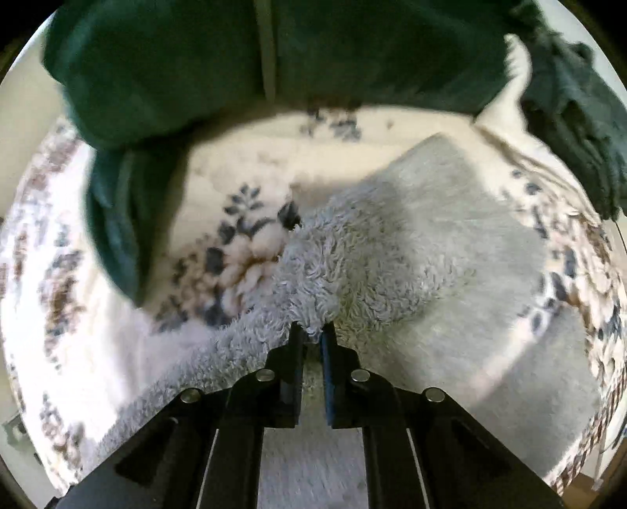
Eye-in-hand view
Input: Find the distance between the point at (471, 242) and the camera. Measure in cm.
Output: 11.2 cm
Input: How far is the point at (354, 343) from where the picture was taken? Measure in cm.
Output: 10.9 cm
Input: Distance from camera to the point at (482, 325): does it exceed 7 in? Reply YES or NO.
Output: NO
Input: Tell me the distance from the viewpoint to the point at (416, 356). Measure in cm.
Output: 10.5 cm
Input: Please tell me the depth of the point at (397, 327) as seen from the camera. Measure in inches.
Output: 4.4 in
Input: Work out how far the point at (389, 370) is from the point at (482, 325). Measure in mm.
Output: 58 mm
